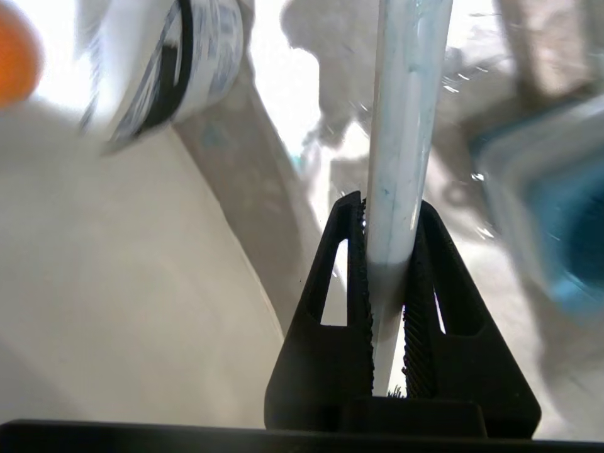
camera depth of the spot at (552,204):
8.8 inches.
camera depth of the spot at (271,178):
16.0 inches.
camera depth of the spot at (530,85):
12.4 inches.
